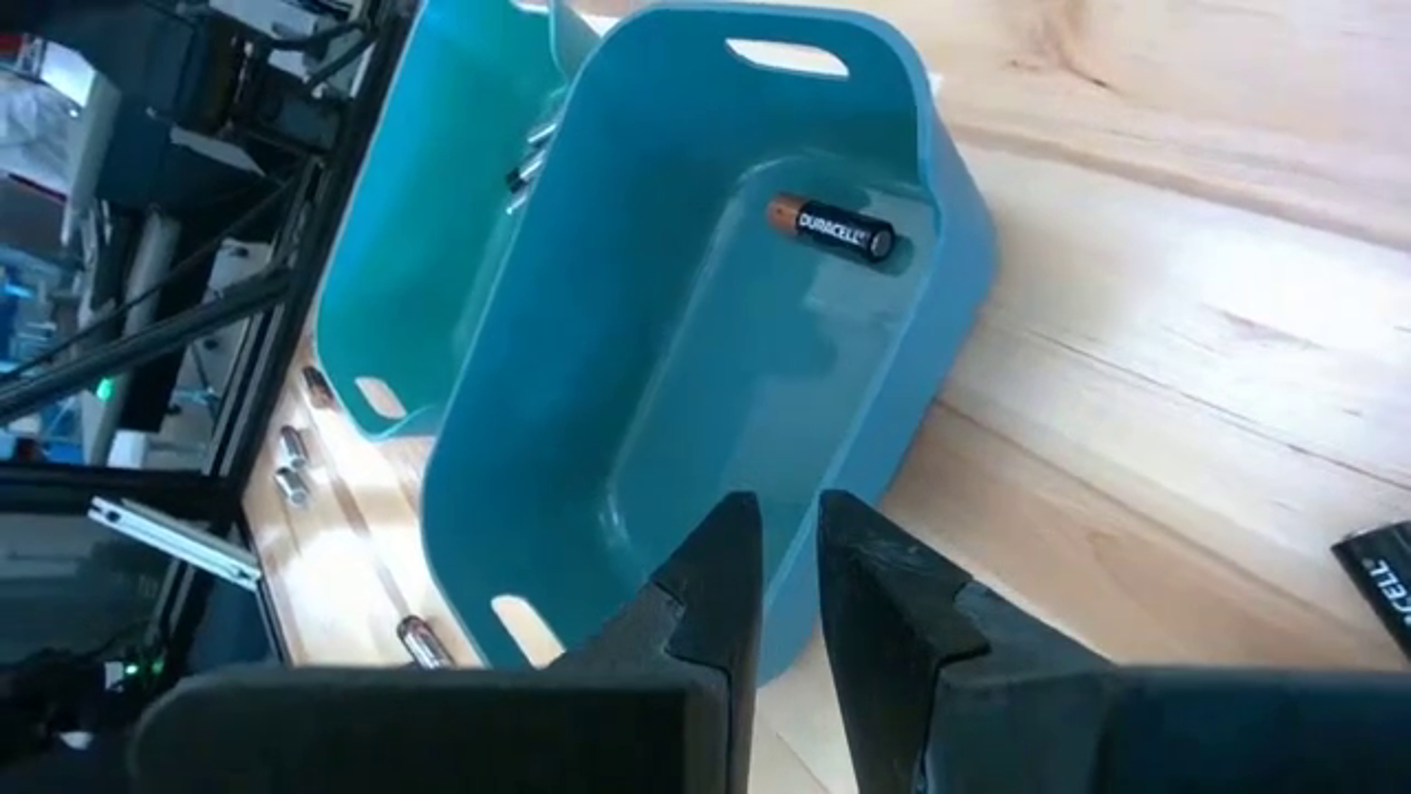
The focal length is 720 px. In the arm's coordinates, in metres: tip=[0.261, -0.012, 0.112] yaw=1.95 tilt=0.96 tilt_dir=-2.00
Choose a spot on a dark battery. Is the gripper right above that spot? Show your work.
Dark battery: pixel (1374, 552)
Where the gripper would land: (1062, 558)
Error right in the image ≈ 0.062 m
Error up in the image ≈ -0.002 m
Image right, in the arm's axes = (cos(yaw), sin(yaw)) = (cos(1.95), sin(1.95)) = (-0.370, 0.929)
Image up, in the arm's axes = (-sin(yaw), cos(yaw)) = (-0.929, -0.370)
Move = error right × image right + error up × image up = 0.062 × (-0.370, 0.929) + (-0.002) × (-0.929, -0.370) = (-0.021, 0.058) m
Target = tip + move = (0.261, -0.012) + (-0.021, 0.058) = (0.240, 0.046) m
Distance to move = √((-0.021)² + 0.058²) = 0.062 m
Lined up (within 0.02 m)? 0.062 ≥ 0.02, so no
